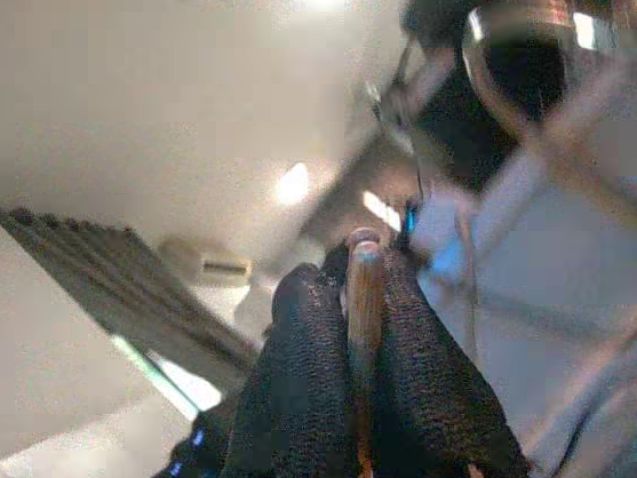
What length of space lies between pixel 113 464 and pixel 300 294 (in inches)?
41.50

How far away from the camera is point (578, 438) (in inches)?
17.75

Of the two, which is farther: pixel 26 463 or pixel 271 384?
pixel 26 463

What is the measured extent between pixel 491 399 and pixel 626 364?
492 mm

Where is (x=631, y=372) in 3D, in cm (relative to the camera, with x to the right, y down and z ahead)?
(30.2, 12.9, 44.2)

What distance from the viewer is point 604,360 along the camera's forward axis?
18.22 inches

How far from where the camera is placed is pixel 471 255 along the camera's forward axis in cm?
49.4

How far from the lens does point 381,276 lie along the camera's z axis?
0.076 metres

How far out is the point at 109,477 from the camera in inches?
35.25

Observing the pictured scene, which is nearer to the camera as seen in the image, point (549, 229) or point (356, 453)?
point (356, 453)

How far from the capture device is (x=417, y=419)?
5.9 centimetres

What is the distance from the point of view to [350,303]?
2.96 inches

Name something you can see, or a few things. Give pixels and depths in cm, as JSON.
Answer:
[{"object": "thin wooden stick", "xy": [366, 319], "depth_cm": 7.2}]

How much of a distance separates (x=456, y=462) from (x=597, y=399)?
499mm

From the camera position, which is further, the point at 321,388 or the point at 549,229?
the point at 549,229

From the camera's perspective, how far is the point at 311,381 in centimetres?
6.3

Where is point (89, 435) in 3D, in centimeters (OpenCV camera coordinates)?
(-49.0, 42.0, 96.3)

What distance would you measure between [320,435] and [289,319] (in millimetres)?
20
